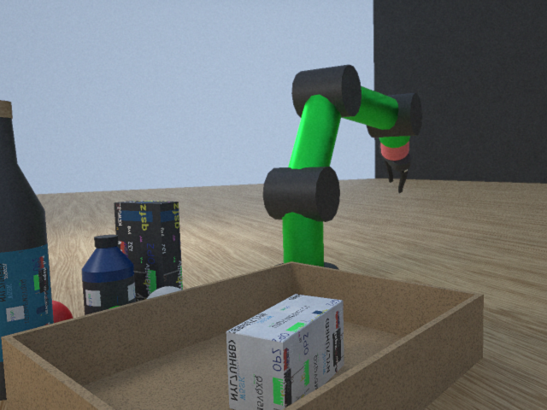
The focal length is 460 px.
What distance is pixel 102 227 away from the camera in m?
1.821

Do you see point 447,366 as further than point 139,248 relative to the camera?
No

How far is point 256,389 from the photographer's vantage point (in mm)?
414

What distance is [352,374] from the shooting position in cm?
33.4

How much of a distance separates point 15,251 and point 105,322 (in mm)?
116

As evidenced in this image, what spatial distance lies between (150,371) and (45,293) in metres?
0.141

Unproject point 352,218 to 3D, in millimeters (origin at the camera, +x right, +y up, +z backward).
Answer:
(322, -54, -1855)

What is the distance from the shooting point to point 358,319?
63.4 centimetres

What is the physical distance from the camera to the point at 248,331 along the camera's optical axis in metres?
0.421

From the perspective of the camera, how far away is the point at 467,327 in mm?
483

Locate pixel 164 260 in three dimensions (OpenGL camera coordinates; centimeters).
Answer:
(-15.5, -8.0, -66.7)

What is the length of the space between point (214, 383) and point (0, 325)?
22.0 cm

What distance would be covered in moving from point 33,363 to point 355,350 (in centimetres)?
34.0

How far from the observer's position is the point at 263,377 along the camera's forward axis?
40.8cm

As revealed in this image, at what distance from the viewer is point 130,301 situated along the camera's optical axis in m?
0.635

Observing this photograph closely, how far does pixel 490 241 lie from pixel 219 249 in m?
0.746

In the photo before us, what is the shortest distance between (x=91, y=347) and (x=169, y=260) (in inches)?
7.66

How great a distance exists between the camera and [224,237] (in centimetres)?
148.2

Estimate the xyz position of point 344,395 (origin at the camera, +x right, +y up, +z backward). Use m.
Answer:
(0.051, -0.137, -0.327)
